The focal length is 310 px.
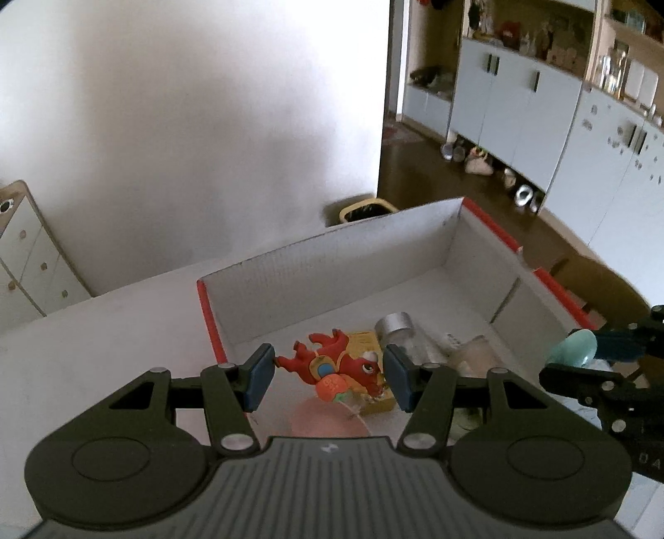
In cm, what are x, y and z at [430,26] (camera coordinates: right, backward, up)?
(92.5, -201.0, 224.3)

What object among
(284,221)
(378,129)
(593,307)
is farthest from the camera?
(284,221)

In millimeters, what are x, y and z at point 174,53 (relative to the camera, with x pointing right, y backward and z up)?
(-434, -626, 627)

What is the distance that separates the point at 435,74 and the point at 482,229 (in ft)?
9.068

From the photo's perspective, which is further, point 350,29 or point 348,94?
point 348,94

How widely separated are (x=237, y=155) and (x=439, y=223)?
84.0cm

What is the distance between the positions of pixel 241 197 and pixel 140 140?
16.91 inches

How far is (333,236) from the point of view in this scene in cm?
26.8

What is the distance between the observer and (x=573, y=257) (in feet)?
1.275

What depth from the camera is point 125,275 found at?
1048 mm

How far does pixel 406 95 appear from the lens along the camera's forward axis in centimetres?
250.7

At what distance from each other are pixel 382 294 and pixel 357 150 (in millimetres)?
945

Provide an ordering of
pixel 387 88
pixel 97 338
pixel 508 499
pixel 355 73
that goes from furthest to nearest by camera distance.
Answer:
1. pixel 387 88
2. pixel 355 73
3. pixel 97 338
4. pixel 508 499

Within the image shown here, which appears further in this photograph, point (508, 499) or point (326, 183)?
point (326, 183)

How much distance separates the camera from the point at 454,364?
9.86 inches

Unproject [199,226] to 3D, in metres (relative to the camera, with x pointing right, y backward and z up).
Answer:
(-0.477, -1.078, 0.183)

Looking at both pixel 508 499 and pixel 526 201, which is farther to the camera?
pixel 526 201

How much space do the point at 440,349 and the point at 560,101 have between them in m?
1.898

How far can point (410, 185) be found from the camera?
6.368 feet

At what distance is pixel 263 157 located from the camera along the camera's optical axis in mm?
1006

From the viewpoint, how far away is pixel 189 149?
0.863 meters

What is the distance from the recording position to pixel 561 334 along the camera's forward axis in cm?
22.6

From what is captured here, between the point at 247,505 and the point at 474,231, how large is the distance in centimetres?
33.0
